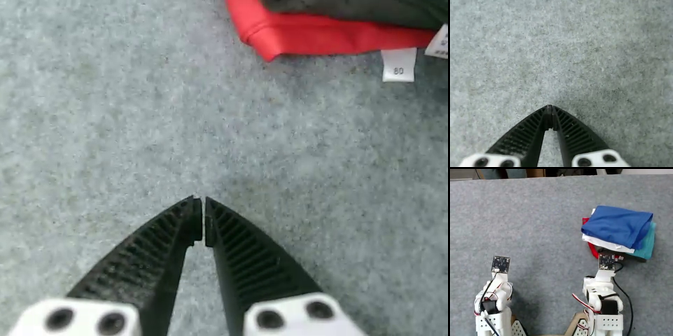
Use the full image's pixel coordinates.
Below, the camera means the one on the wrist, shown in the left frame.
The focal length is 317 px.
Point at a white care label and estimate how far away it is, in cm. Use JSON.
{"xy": [399, 63], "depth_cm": 13.7}
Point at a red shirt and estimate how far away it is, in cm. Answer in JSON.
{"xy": [316, 31], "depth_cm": 12.8}
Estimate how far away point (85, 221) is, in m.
0.143
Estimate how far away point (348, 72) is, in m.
0.139
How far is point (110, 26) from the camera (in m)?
0.154
